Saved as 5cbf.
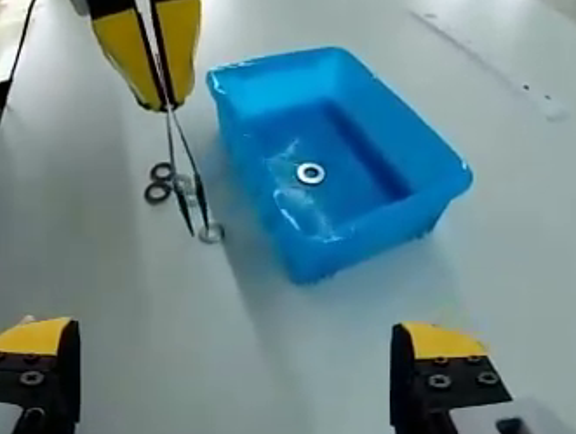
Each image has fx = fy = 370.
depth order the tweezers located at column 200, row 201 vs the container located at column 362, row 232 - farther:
The tweezers.
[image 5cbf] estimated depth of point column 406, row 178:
25.6 cm.
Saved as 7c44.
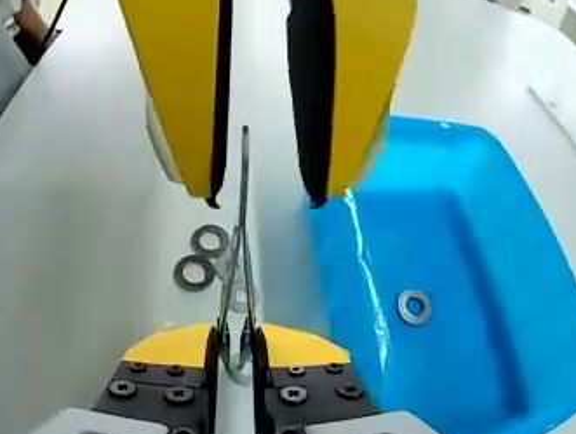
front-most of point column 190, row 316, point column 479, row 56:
Point column 190, row 316.
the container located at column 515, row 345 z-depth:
16.6 cm.
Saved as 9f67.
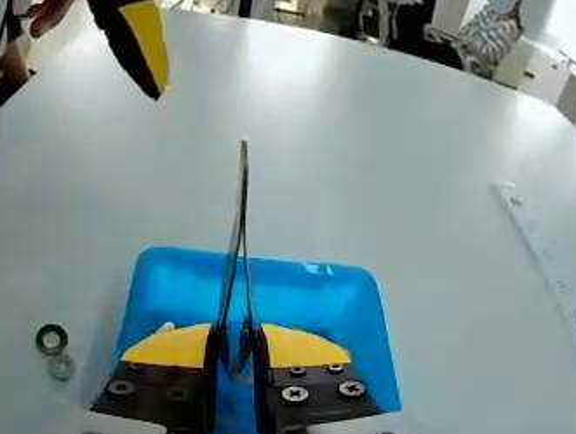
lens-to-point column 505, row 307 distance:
27.1 cm.
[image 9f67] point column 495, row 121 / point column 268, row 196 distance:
50.6 cm.
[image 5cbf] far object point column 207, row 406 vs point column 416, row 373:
Point column 207, row 406.
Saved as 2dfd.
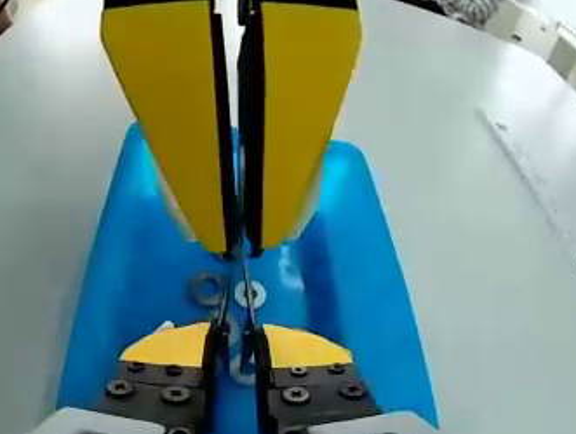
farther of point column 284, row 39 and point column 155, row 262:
Point column 155, row 262.
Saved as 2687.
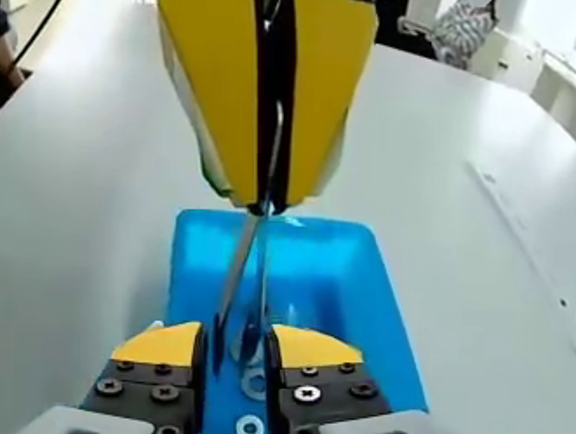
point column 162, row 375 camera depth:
7.8 cm.
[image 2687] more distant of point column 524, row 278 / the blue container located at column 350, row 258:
Point column 524, row 278.
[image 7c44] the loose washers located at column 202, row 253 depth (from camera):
17.6 cm.
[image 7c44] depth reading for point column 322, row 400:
7.7 cm.
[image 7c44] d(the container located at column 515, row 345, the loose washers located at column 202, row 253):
17.7 cm.
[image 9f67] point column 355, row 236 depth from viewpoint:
29.2 cm.
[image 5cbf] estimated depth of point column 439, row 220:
24.8 cm.
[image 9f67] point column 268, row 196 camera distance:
30.1 cm.
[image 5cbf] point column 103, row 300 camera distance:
19.5 cm.
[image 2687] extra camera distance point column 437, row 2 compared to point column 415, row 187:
327.2 cm.
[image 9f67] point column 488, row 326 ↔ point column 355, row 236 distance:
13.5 cm.
